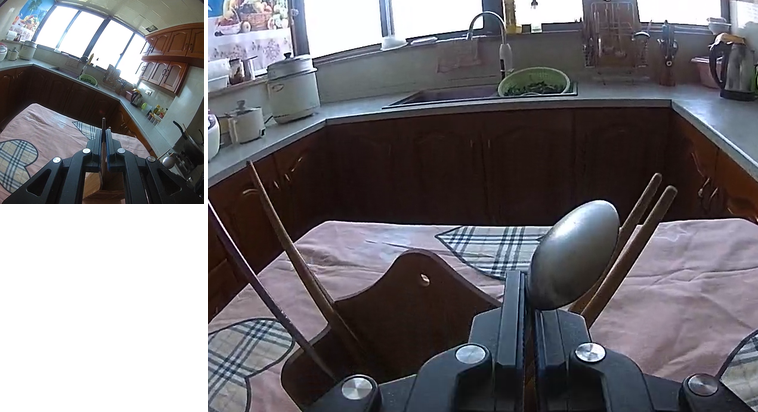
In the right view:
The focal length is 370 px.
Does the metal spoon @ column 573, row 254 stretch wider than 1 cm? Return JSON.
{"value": true}
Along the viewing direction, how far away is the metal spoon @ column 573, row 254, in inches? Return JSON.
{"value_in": 3.8}
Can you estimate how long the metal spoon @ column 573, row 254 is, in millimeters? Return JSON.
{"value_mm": 36}
